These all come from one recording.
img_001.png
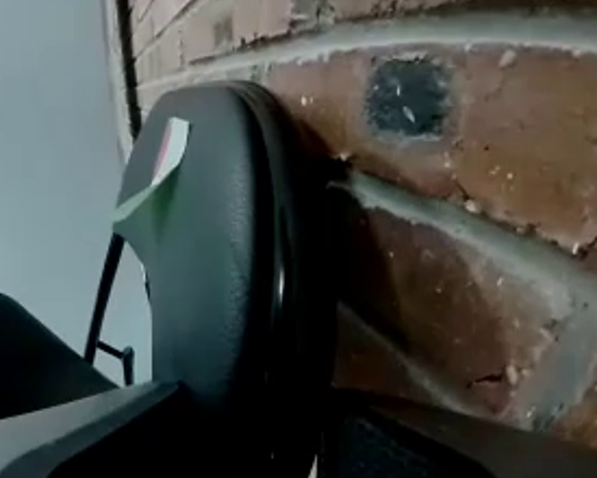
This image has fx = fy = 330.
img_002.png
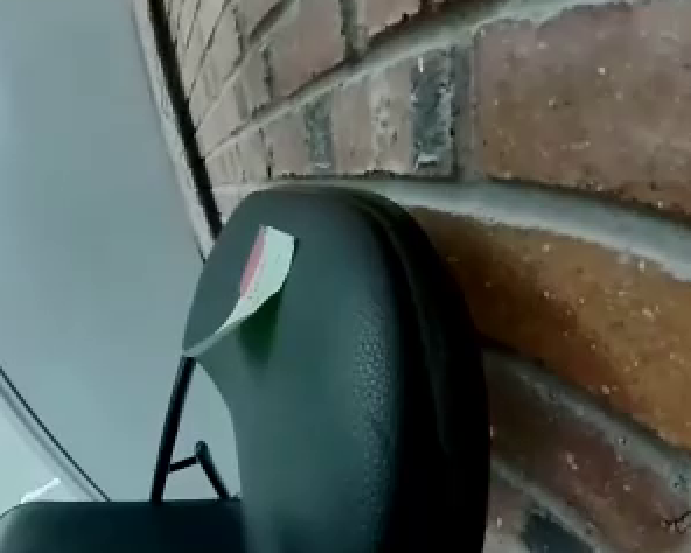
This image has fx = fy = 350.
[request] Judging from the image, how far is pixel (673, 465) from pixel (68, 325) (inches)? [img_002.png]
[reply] 33.6 inches
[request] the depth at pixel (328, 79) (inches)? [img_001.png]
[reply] 5.5 inches
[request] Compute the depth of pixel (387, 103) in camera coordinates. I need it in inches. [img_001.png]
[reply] 4.6 inches
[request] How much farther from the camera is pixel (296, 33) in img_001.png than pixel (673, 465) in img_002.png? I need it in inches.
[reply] 3.6 inches
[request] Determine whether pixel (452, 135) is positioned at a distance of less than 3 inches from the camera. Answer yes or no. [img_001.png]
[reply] no
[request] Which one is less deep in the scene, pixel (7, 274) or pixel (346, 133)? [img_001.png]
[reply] pixel (346, 133)
